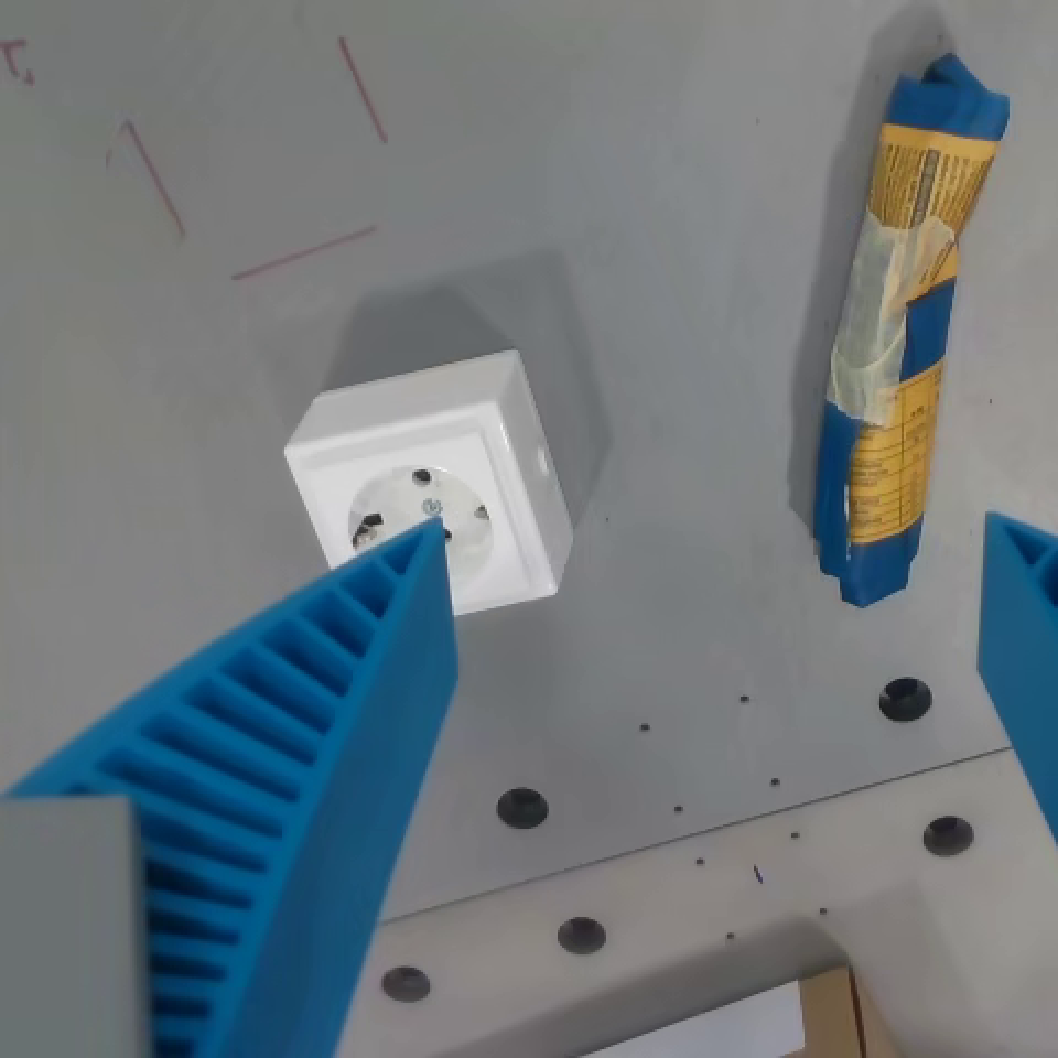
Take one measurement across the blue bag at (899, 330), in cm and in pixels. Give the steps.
Actual span: about 15.7 cm
Opposite edges: (843, 599), (957, 57)
Apparent span = sqrt((957 - 843)^2 + (599 - 57)^2) = 554 px
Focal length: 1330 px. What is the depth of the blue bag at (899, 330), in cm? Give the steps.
Depth = focal length * actual span / apparent span = 1330 * 15.7 / 554 = 37.7 cm
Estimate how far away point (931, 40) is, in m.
0.366
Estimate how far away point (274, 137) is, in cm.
37.4
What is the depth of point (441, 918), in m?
0.496
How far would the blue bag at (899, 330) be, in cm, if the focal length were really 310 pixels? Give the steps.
Depth = focal length * actual span / apparent span = 310 * 15.7 / 554 = 8.8 cm
